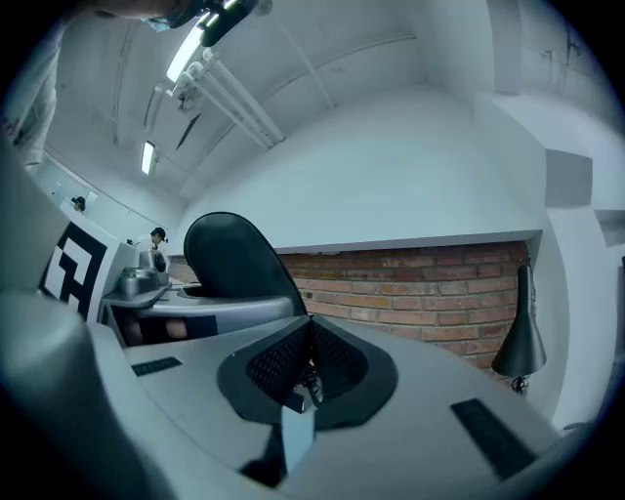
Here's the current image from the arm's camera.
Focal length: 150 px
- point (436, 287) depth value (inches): 18.8
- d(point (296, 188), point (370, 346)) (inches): 41.2
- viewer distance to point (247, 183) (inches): 59.6
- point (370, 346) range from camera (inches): 2.5
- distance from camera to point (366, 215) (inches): 25.0
